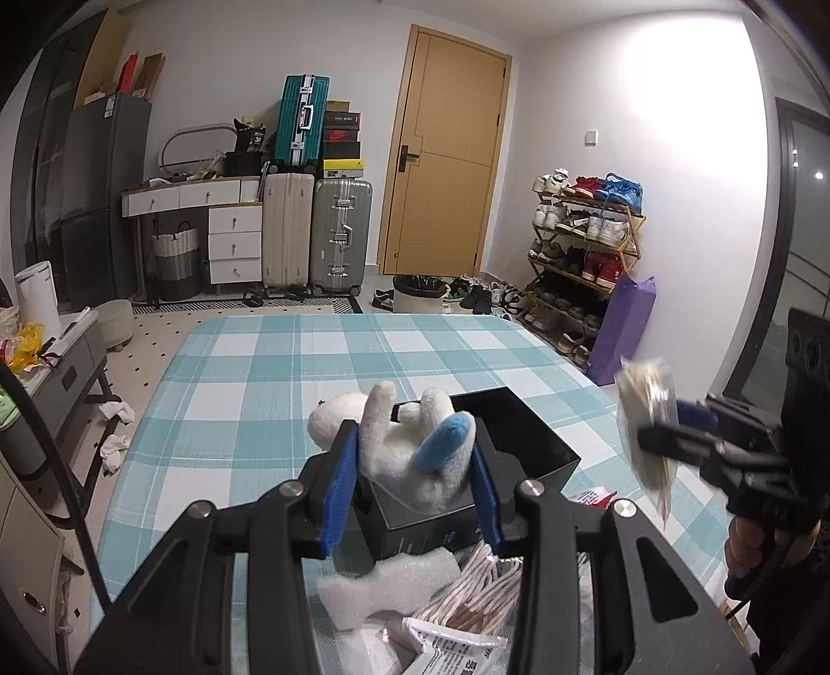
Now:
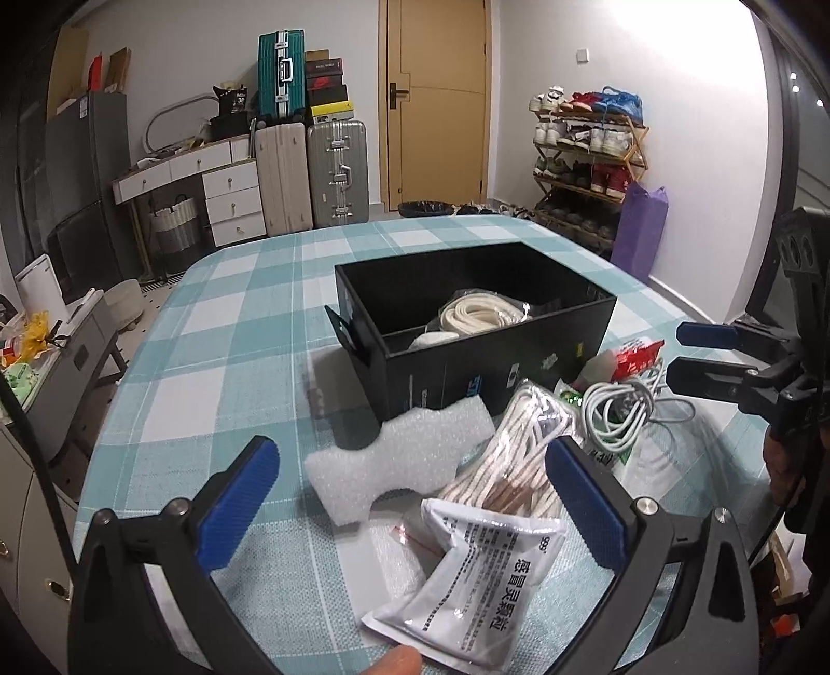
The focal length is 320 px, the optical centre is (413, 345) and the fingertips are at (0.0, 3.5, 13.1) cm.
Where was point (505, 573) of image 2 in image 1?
[459, 668]
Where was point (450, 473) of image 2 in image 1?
[425, 601]
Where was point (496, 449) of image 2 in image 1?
[461, 585]
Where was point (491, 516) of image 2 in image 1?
[452, 632]
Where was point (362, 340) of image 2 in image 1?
[363, 494]
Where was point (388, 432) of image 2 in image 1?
[382, 574]
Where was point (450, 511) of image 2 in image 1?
[422, 628]
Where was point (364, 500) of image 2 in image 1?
[361, 616]
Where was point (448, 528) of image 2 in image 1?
[421, 639]
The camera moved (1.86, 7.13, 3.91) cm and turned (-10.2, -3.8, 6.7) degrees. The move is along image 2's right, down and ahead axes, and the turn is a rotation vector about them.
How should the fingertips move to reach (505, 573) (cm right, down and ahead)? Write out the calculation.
Match in image 1: (459, 668)
Lens distortion: too large to triangulate
Depth ≈ 10.9 cm
Right of the camera ≈ 4.0 cm
Down from the camera ≈ 9.9 cm
Offset = (right, down, depth) − fingertips = (4.0, 9.9, 10.9) − (0.0, 3.5, 13.1) = (4.0, 6.4, -2.2) cm
Is that point where the fingertips would close? no
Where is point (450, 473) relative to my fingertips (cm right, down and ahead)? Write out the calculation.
Match in image 1: (425, 601)
Lens distortion: too large to triangulate
Depth ≈ 14.5 cm
Right of the camera ≈ 1.8 cm
Down from the camera ≈ 6.2 cm
Offset = (right, down, depth) − fingertips = (1.8, 6.2, 14.5) − (0.0, 3.5, 13.1) = (1.8, 2.7, 1.4) cm
Is that point where the fingertips would close? no
